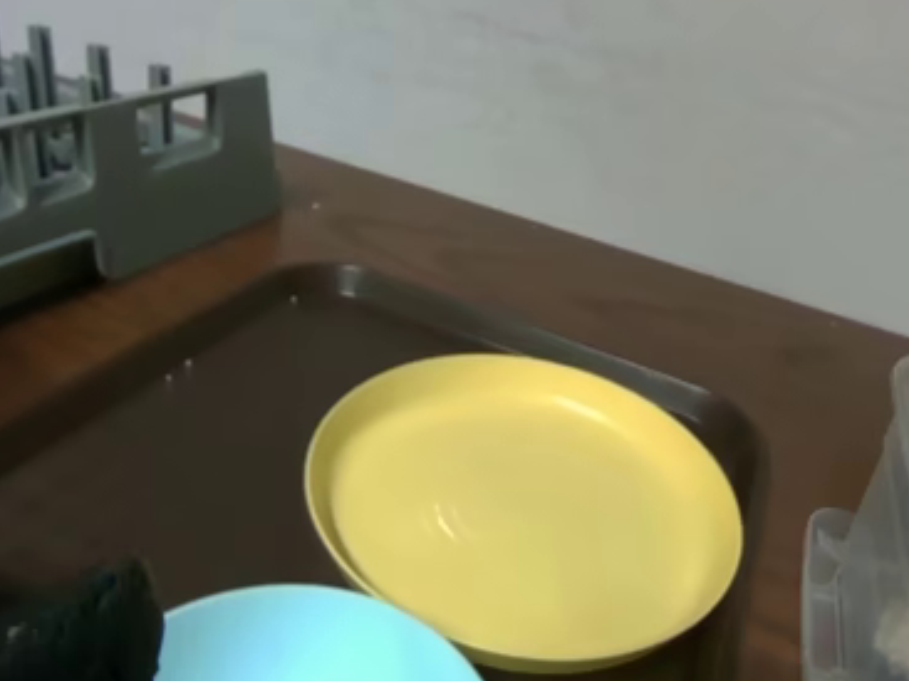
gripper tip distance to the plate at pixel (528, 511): 260 millimeters.
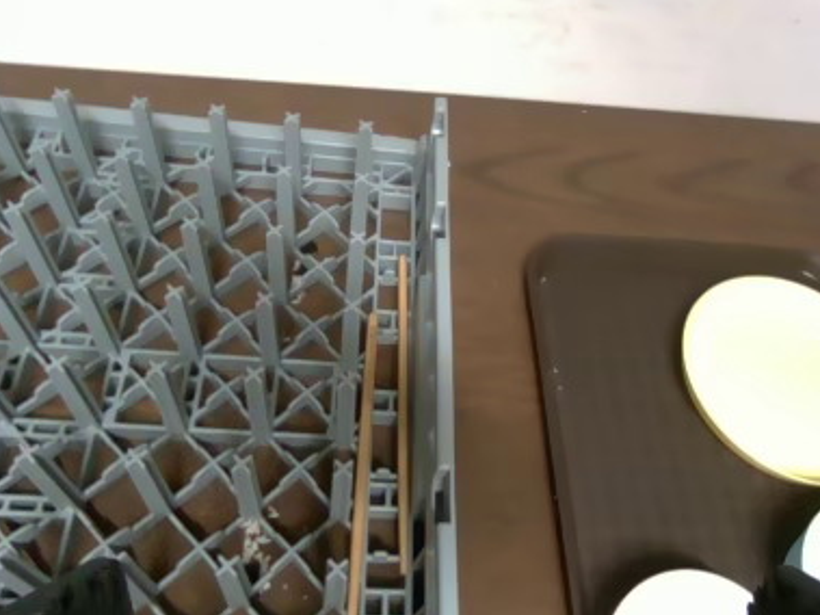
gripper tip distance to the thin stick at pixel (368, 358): 402 millimeters.
